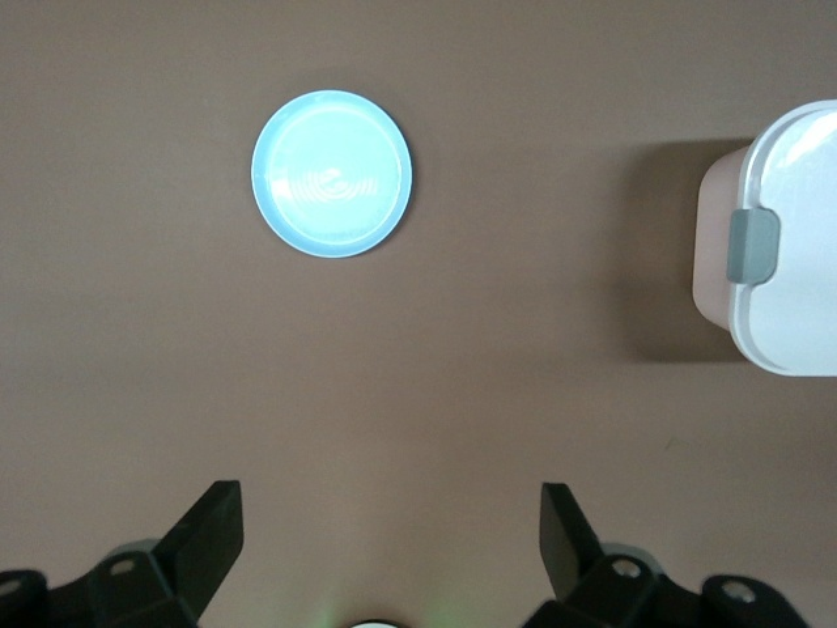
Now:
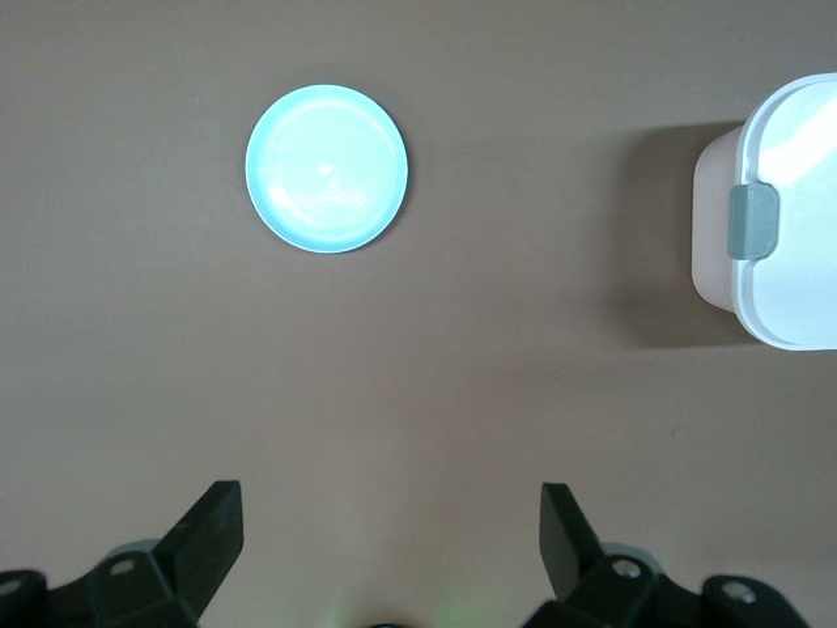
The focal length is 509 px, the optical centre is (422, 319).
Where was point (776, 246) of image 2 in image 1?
[774, 272]
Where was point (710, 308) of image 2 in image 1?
[710, 325]
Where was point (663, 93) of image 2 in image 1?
[671, 108]
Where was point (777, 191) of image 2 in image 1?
[778, 217]
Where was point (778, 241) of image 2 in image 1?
[777, 267]
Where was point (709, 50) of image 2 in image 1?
[720, 66]
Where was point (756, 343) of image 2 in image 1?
[753, 365]
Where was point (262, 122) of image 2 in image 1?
[269, 125]
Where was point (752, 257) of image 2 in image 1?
[750, 281]
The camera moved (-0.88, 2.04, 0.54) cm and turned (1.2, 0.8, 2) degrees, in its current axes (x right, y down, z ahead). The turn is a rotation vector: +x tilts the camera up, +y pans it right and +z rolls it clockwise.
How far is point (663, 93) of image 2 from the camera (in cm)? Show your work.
Match in image 1: (671, 108)
Lens distortion: small
Without the rotation = (671, 108) rotated by (-1.2, -0.8, -2) degrees = (653, 113)
Parallax in y = 113 - 93 = 20 px
Pixels from centre = 113 - 319 = -206 px
Depth = (focal length * move down - pixels from centre * move ahead) / parallax = (509 * 2.04 - (-206) * 0.54) / 20 = (1038.36 - (-111.24)) / 20 = 1149.6 / 20 = 57.5 cm
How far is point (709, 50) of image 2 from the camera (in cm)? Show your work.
Match in image 1: (720, 66)
Lens distortion: small
Without the rotation = (720, 66) rotated by (-1.2, -0.8, -2) degrees = (699, 71)
Parallax in y = 71 - 50 = 21 px
Pixels from centre = 71 - 319 = -248 px
Depth = (focal length * move down - pixels from centre * move ahead) / parallax = (509 * 2.04 - (-248) * 0.54) / 21 = (1038.36 - (-133.92)) / 21 = 1172.28 / 21 = 55.8 cm
